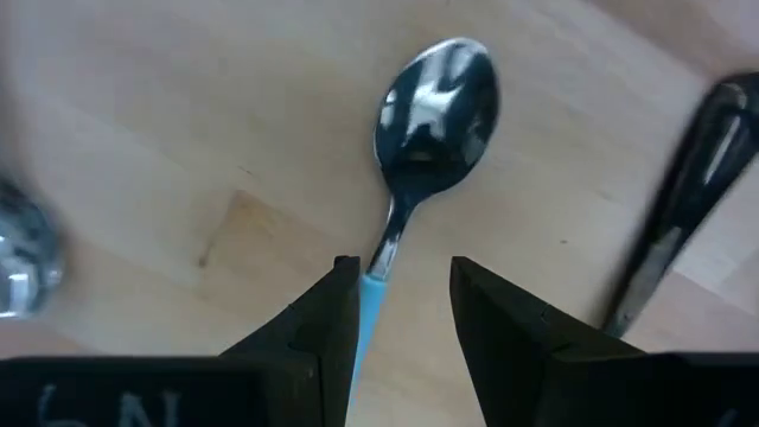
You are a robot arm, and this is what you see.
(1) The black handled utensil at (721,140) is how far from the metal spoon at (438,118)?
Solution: About 7.4 cm, straight-line.
